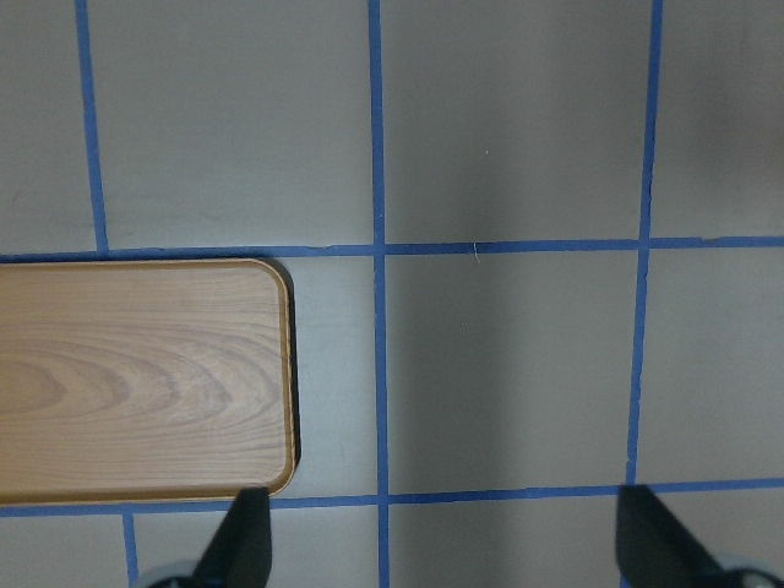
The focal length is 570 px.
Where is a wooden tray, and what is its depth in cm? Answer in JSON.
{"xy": [135, 380], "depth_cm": 51.6}
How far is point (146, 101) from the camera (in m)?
0.482
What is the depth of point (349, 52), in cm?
48.4
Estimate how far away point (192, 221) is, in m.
0.499
